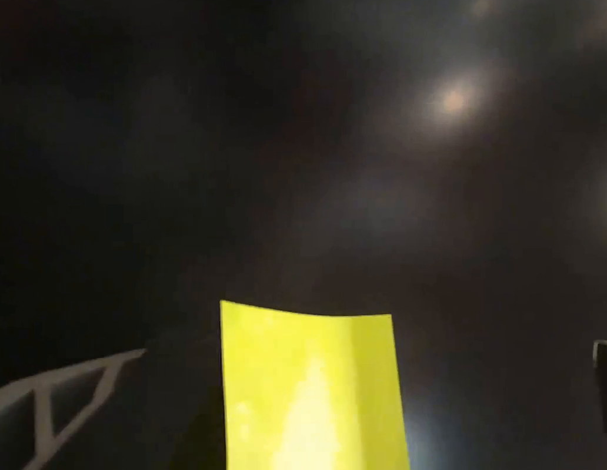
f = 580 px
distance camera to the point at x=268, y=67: 18.8 cm
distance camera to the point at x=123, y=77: 16.7 cm
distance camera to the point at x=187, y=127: 17.1 cm
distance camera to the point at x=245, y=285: 16.5 cm
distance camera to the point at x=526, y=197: 22.2 cm
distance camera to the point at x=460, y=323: 19.2 cm
